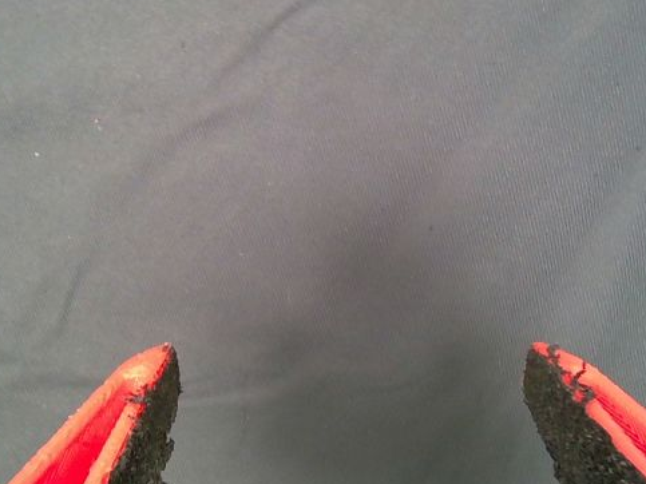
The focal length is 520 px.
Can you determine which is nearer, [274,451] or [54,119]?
[54,119]

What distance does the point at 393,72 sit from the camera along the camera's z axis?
17.1cm

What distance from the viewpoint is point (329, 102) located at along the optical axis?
172mm

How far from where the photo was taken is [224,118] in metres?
0.171

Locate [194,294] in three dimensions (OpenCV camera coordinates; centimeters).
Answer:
(-4.6, 1.9, 18.4)

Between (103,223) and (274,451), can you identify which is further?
(274,451)

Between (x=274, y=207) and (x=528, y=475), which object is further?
(x=528, y=475)

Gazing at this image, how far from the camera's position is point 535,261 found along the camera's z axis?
0.616ft

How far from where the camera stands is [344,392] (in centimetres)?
19.5

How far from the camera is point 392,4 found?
6.56 inches

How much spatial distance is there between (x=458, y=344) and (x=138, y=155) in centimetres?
13.3

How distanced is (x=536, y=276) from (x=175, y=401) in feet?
0.469

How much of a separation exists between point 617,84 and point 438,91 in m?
0.061

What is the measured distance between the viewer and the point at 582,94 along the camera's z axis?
176mm

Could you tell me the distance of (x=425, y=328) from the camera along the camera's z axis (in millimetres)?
191

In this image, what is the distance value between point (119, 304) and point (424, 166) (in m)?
0.118

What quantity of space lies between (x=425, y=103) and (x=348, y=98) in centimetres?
2.6

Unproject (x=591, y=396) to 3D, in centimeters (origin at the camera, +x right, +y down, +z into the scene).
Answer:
(4.1, 2.4, 8.0)

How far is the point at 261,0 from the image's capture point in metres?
0.164

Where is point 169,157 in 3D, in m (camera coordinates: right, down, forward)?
(-0.052, -0.029, 0.173)
